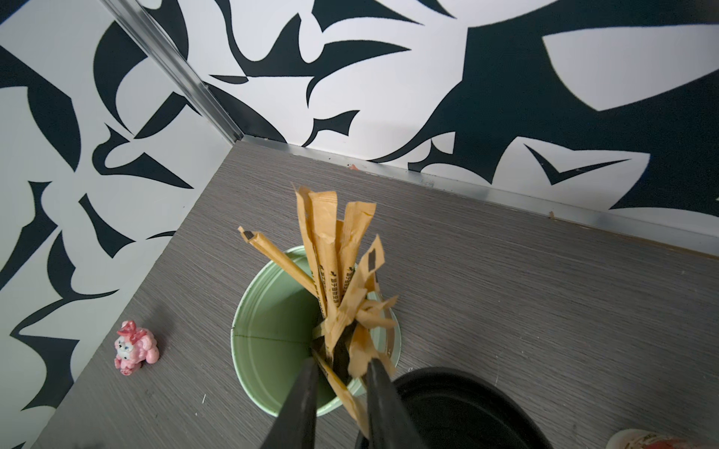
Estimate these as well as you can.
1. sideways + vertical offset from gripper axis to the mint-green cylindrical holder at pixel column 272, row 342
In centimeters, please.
left 6, then down 8
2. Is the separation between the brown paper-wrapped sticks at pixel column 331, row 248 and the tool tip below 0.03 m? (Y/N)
N.
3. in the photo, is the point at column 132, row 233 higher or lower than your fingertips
Higher.
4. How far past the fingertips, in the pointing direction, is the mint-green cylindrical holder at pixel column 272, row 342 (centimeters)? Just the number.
8
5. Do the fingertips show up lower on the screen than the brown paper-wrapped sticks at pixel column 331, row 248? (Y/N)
Y.
